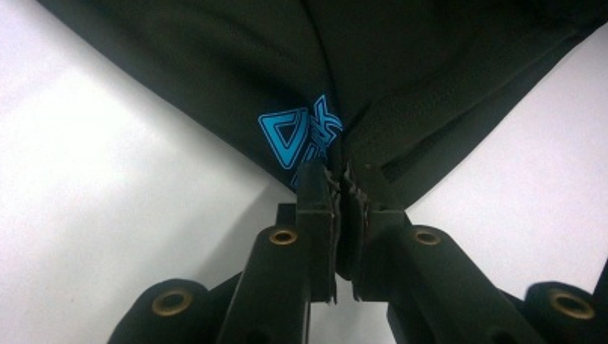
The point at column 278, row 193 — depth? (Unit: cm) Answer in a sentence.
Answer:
Its depth is about 10.6cm.
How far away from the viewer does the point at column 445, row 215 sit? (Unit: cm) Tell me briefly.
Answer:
Somewhere near 12.5cm.
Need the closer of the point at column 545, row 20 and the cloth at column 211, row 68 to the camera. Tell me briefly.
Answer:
The cloth at column 211, row 68, it seems.
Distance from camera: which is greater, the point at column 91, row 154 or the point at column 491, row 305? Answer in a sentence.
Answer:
The point at column 91, row 154 lies farther out.
